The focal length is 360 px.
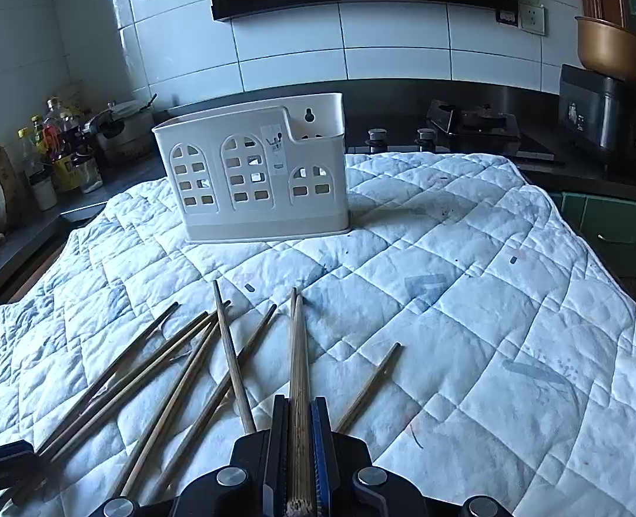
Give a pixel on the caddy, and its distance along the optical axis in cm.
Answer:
(255, 182), 36.1 cm

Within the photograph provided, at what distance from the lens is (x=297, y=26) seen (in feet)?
3.142

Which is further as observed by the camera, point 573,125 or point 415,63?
point 415,63

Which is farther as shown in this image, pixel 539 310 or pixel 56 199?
pixel 56 199

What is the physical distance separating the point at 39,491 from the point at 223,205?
320mm

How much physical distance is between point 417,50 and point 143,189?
889mm

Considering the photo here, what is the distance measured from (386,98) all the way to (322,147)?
833 millimetres

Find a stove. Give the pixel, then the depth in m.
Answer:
(472, 123), 0.801 m

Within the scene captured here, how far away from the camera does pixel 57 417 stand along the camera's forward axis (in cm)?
20.3

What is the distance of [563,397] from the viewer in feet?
0.614

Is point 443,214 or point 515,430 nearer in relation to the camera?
point 515,430

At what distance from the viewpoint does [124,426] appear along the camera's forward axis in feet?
0.657

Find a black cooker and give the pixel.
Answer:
(608, 123)

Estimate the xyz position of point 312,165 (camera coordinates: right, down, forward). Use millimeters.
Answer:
(-5, -92, 350)

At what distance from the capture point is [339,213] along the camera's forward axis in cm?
38.0

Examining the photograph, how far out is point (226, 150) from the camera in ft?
1.117

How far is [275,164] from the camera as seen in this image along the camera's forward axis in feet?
1.140

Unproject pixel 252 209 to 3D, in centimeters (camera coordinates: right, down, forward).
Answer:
(-6.8, -5.3, 37.7)

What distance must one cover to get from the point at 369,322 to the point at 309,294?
0.060 metres

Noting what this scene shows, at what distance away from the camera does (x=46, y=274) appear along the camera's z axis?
429 millimetres
